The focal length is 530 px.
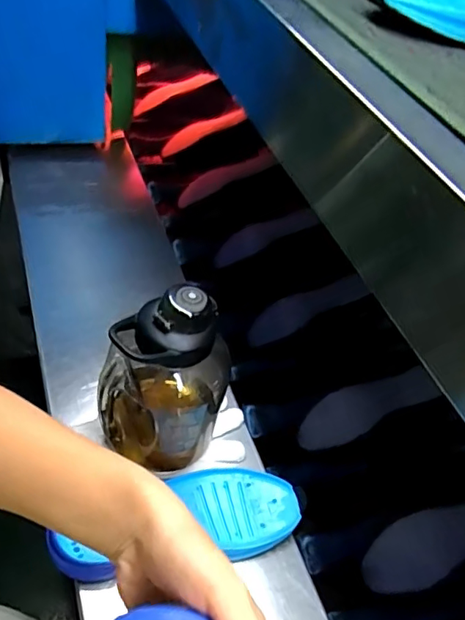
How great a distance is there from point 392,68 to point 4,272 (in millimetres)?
910

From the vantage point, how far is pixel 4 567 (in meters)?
1.15

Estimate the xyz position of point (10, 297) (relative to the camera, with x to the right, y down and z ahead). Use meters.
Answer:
(-0.497, -0.021, 1.154)

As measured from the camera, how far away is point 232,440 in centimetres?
64.3

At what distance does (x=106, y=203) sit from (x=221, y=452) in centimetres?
49.9

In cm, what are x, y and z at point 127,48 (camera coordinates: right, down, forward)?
(-18.7, -44.6, 96.4)

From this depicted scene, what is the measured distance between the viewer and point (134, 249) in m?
0.94

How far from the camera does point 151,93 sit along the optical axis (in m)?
1.24

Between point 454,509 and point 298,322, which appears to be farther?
point 298,322

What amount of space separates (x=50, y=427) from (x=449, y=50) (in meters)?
0.47

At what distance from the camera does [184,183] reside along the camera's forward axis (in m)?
1.05

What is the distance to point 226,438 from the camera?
646mm

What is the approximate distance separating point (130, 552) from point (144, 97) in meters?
1.15

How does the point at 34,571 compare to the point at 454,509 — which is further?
the point at 34,571

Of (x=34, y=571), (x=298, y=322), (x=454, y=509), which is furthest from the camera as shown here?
(x=34, y=571)

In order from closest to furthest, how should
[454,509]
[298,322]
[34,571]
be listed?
[454,509] < [298,322] < [34,571]

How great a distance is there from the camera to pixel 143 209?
3.137 feet

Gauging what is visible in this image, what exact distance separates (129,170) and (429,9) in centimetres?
70.5

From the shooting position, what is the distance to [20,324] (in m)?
1.19

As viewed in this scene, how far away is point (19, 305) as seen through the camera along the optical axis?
1.17m

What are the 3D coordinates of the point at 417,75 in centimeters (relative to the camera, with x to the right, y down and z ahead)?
(14.2, -18.0, 44.9)

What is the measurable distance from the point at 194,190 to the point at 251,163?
0.12 metres
